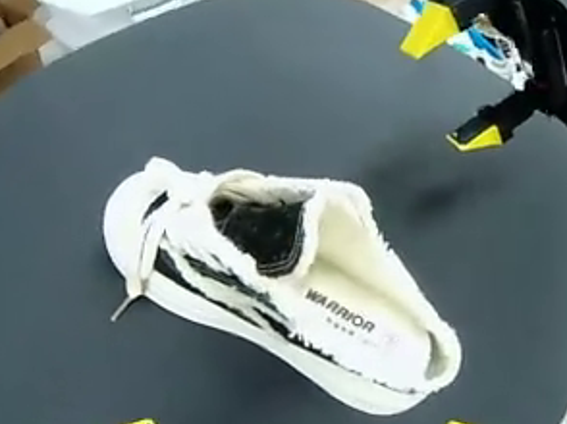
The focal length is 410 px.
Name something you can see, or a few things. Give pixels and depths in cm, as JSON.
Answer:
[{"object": "smooth rubber sole", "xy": [361, 386], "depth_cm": 23.2}]

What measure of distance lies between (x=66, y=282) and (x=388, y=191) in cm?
28.7

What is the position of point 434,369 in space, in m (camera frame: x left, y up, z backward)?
(-0.093, -0.094, -0.225)

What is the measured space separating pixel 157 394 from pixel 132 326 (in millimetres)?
52

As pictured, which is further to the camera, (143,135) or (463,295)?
(143,135)

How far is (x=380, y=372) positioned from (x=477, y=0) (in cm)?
24.4

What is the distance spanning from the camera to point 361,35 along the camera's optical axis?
1.903 ft

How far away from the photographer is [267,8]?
1.971 feet

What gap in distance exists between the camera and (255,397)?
241 mm

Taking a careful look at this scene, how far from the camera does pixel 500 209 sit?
1.264 ft

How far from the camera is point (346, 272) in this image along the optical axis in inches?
10.64

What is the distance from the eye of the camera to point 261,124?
0.407m

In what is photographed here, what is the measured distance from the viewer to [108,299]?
27.0 cm

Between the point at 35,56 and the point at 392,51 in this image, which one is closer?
the point at 392,51

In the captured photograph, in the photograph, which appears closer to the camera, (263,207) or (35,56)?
(263,207)

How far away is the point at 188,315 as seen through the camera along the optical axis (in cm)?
26.9

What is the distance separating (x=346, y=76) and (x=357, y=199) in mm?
318

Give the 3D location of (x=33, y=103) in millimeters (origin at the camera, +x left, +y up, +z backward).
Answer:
(291, 141, -405)
